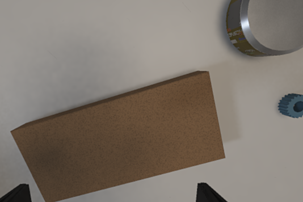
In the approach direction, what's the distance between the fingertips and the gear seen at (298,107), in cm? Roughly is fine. 12 centimeters
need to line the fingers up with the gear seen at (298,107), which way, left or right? right
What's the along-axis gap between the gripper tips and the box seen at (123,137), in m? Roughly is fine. 0.09 meters
